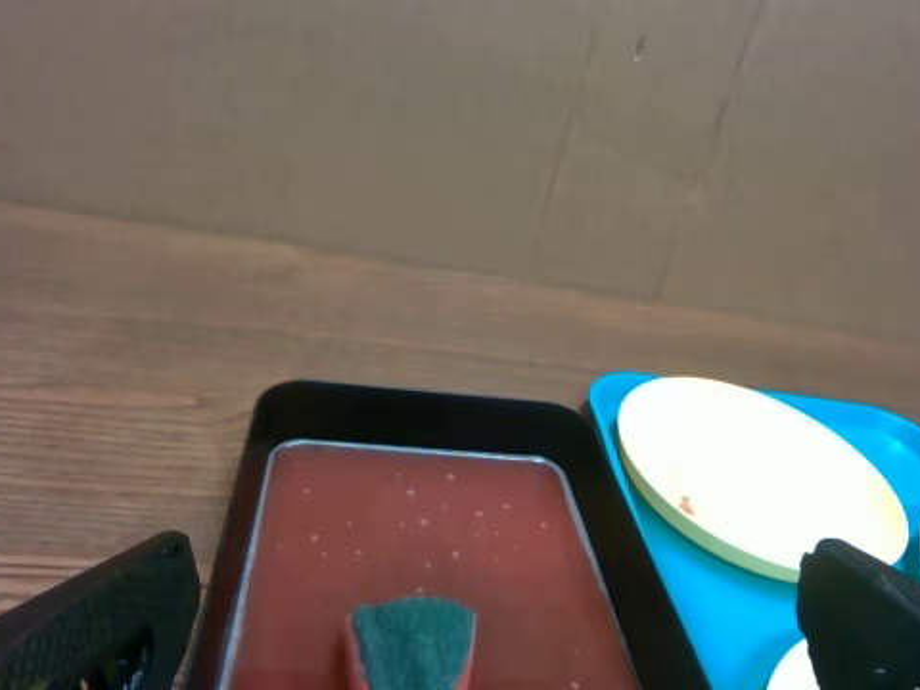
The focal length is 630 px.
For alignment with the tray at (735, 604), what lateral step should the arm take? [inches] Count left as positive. -4.8
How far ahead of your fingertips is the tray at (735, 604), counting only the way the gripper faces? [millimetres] 161
